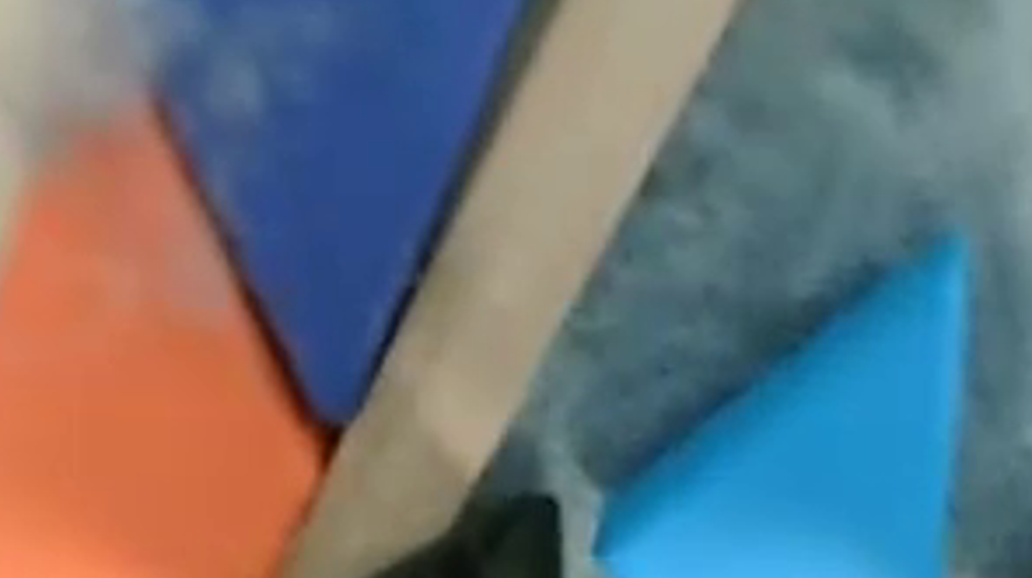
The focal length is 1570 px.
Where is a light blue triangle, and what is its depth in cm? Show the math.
Pixel: (778, 534)
Endpoints: (606, 510), (944, 546)
Span in pixels = sqrt((944 - 606)**2 + (546 - 510)**2) = 340 px
Real span ~ 2.4 cm
Distance from the camera = focal length * real span / span in pixels = 1570 * 2.4 / 340 = 11.1 cm
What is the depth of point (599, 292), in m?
0.113
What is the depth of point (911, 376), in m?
0.106
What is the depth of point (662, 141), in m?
0.109
